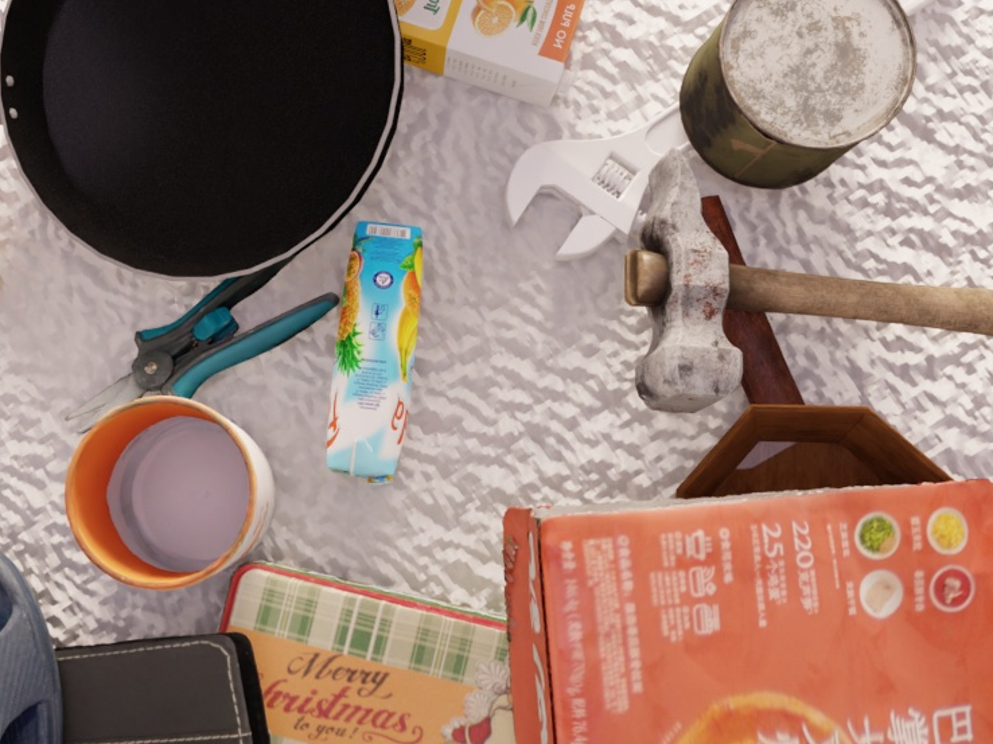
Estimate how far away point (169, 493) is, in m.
0.531
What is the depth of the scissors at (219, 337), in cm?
62.3
